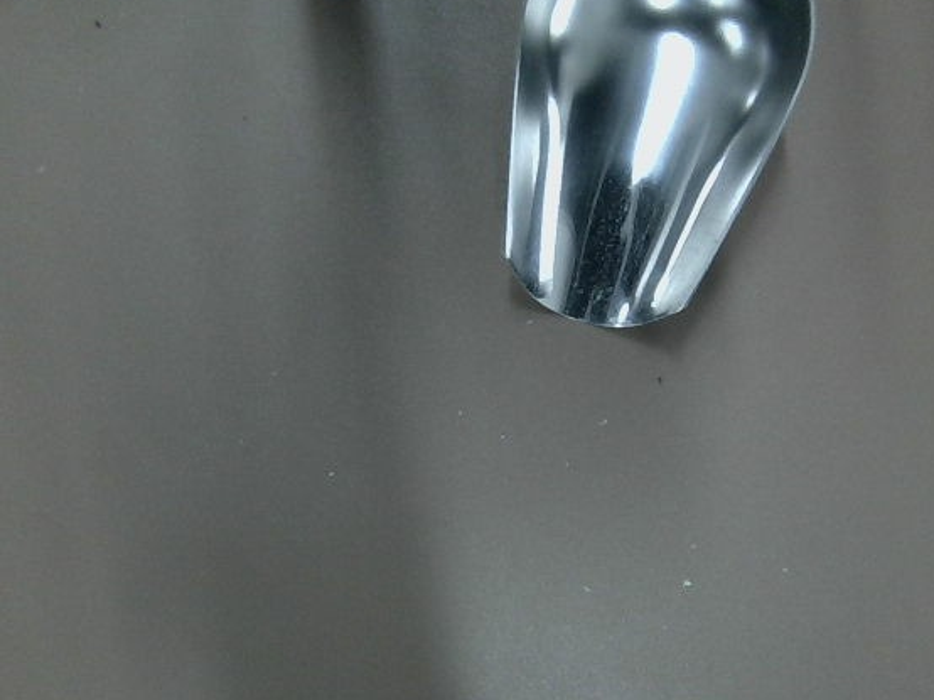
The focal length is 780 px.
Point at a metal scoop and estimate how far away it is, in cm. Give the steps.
Location: (658, 149)
Edges: (510, 149), (767, 160)
Size in the image = sqrt((767 - 510)**2 + (160 - 149)**2) = 257 px
Physical size ~ 9.3 cm
Depth = focal length * physical size / size in the image = 780 * 9.3 / 257 = 28.2 cm
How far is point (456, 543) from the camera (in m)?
0.30
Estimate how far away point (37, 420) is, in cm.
29.3
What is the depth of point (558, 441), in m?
0.30
